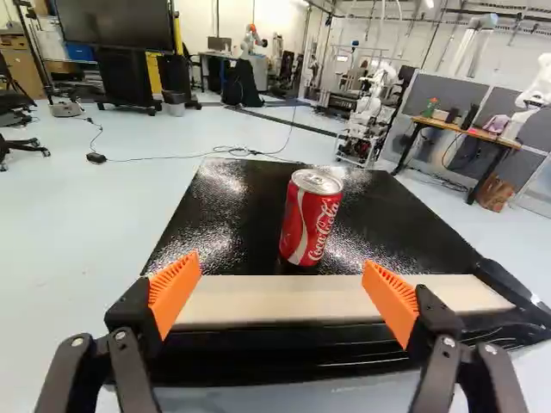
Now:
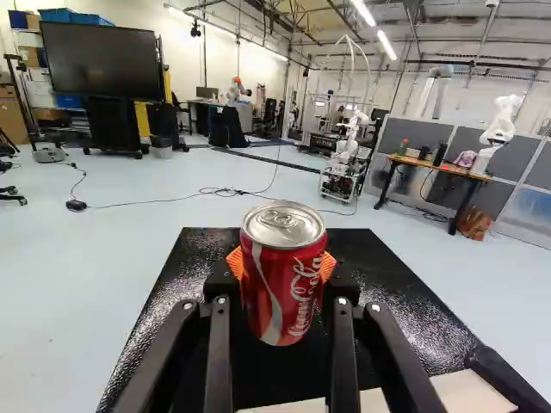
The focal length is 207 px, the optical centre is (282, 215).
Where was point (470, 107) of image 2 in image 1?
[510, 69]
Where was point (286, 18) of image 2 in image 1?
out of view
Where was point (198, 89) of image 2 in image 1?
[210, 39]
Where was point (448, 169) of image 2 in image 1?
[477, 133]
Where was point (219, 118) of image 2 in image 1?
[232, 73]
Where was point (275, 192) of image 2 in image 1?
[289, 153]
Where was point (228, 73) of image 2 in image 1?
[242, 20]
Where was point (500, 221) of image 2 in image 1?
[523, 194]
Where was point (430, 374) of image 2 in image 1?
[432, 273]
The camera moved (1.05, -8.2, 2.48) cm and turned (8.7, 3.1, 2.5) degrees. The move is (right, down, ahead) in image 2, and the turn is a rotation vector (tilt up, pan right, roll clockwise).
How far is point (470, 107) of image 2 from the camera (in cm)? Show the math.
Same point in image 1: (510, 69)
Lens distortion: too large to triangulate
Estimated depth ≈ 594.3 cm
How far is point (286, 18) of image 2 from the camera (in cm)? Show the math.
Same point in image 1: out of view, so can't triangulate
Estimated depth ≈ 618.6 cm
